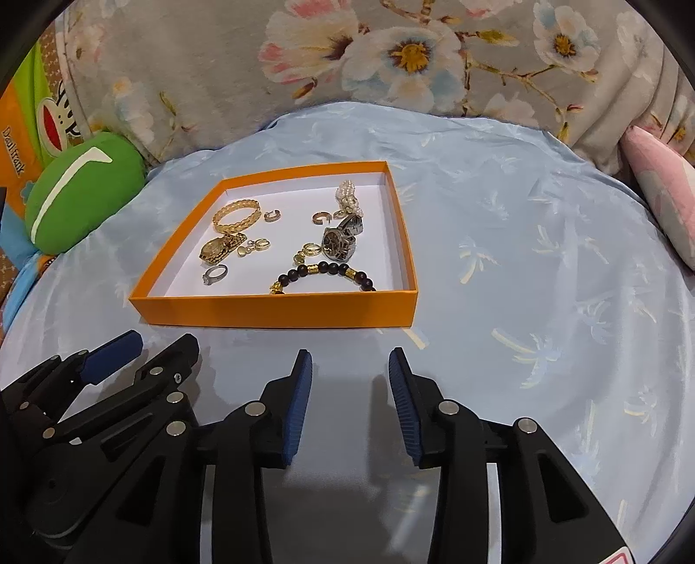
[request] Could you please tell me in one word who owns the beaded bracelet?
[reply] Unknown
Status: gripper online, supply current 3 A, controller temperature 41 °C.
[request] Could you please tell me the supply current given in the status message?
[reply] It is 3 A.
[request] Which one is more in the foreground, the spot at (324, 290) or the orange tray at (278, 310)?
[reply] The orange tray at (278, 310)
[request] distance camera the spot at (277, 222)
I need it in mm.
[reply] 259 mm
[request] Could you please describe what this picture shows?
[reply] A shallow orange box with a white interior holds assorted jewelry and watches on a light blue patterned cloth, with black gripper fingers in the foreground and floral fabric behind.
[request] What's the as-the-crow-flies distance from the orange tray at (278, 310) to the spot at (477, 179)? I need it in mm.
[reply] 290 mm
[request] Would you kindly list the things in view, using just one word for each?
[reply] Box, bracelets, watches, rings, earrings, cushions, cloth, gripper
